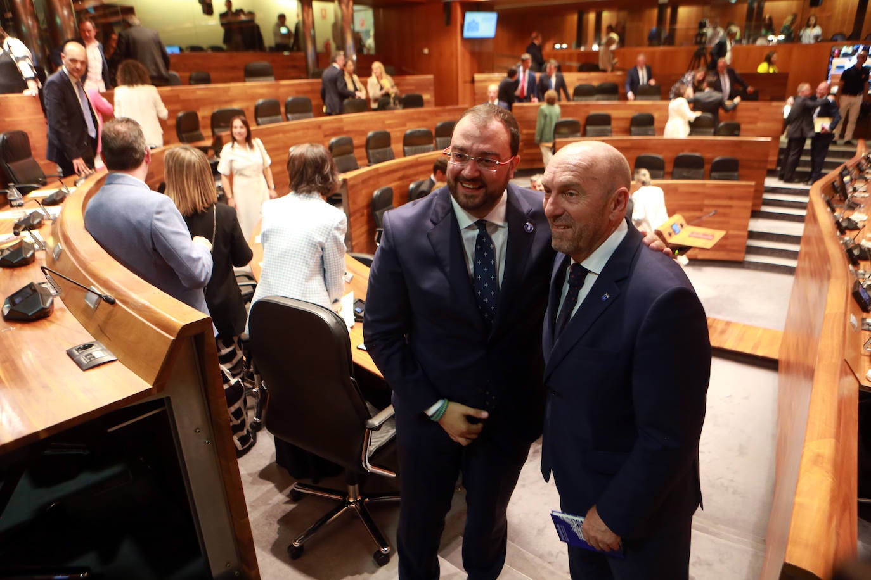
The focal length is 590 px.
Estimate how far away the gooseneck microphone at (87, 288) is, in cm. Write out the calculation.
Edge pixels: (41, 270), (116, 301)
True span across the line of sight ≈ 20.8 cm
Span in the image = sqrt((116 - 41)^2 + (301 - 270)^2) = 81 px
Depth = focal length * true span / span in the image = 590 * 20.8 / 81 = 151.5 cm
